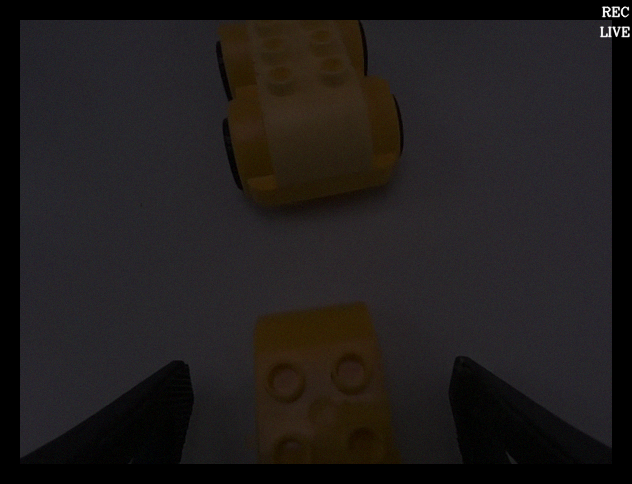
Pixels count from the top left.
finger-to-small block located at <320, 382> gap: 13mm
